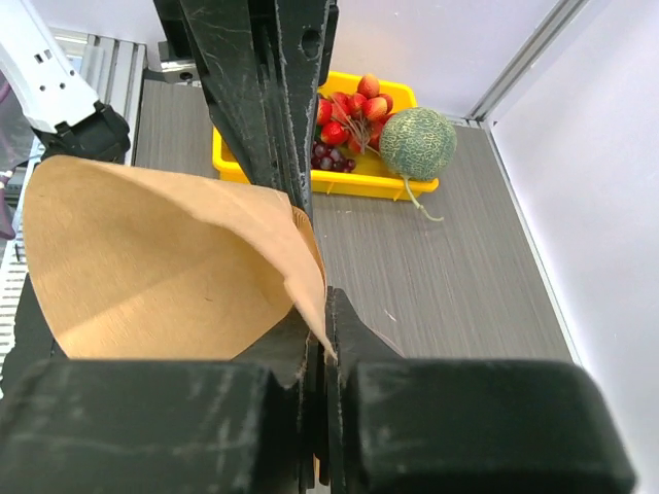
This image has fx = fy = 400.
Input: I need to know which is nearer the camera, the spot at column 349, row 83 or the spot at column 74, row 346.
Output: spot at column 74, row 346
Input: Range to the spot at column 279, row 354 (m)? Just the number.
Output: 0.083
Input: What's the spatial distance between the spot at column 349, row 83 and the spot at column 152, row 128 (m)? Just the number.
Output: 0.352
Input: Depth reading at the spot at column 303, row 89 (m)? Just the number.
Output: 0.149
